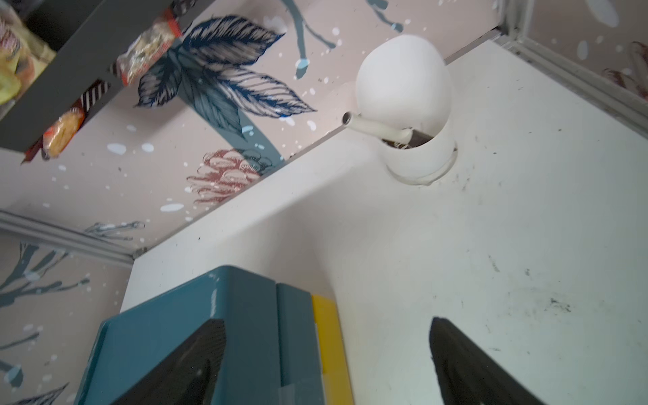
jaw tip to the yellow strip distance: 0.247 m
